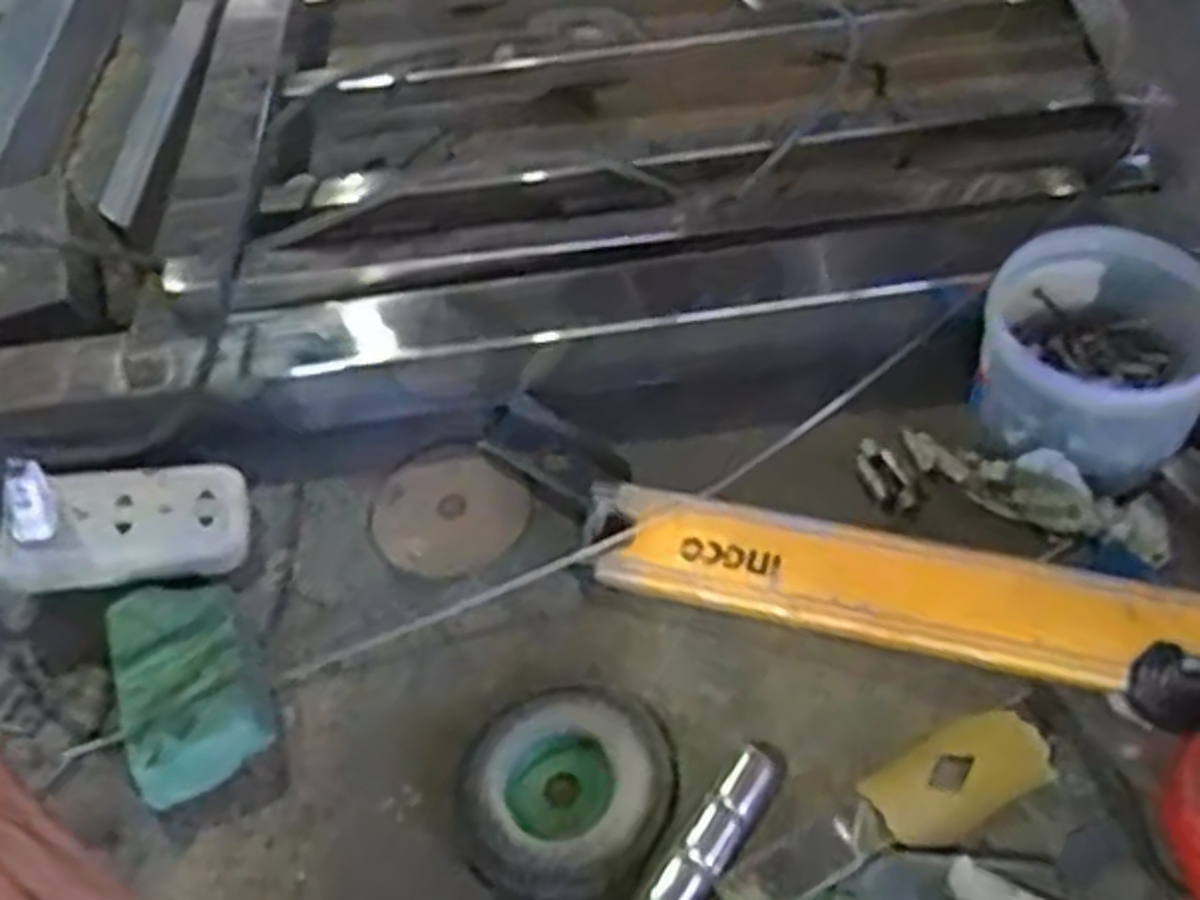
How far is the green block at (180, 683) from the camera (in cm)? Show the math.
Edges: (150, 585), (198, 796)
Real size ≈ 10.2 cm
Apparent size = √((198 − 150)² + (796 − 585)²) = 216 px
Focal length ≈ 1110 px
Depth = focal length × real size / apparent size = 1110 × 10.2 / 216 = 52.4 cm
